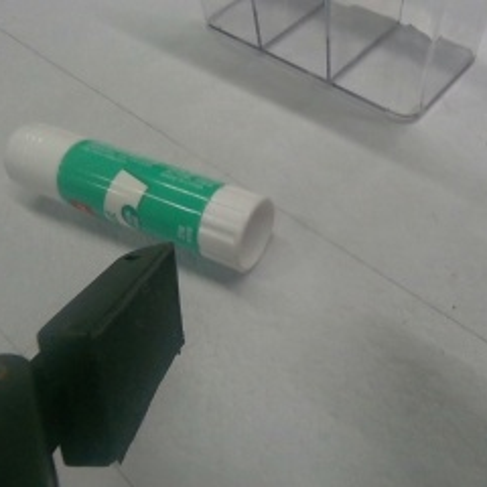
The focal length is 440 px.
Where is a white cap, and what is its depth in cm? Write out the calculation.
Position in the image: (39, 145)
Opposite edges: (26, 188), (52, 126)
Span in the image = √((52 − 26)² + (188 − 126)²) = 67 px
Physical span ≈ 2.4 cm
Distance from the camera = focal length × physical span / span in the image = 440 × 2.4 / 67 = 15.8 cm
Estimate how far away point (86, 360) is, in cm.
6.3
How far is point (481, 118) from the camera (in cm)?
18.5
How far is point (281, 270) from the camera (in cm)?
15.3
